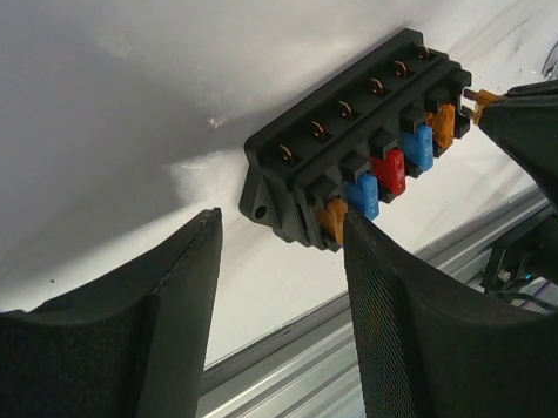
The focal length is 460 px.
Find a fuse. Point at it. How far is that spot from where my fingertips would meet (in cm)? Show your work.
Where the fingertips would meet: at (262, 213), depth ≈ 15.0 cm
Fuse: at (361, 191), depth ≈ 16.0 cm
Ahead = object depth - fingertip depth = 16.0 - 15.0 = 1.0 cm
Right of the fingertips ≈ 3.4 cm
Down from the fingertips ≈ -0.6 cm
Distance = √(ahead² + right² + down²) = √(1.0² + 3.4² + (-0.6)²) = 3.6 cm
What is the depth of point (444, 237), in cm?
33.0
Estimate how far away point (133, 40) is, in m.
0.124
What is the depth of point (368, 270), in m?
0.106
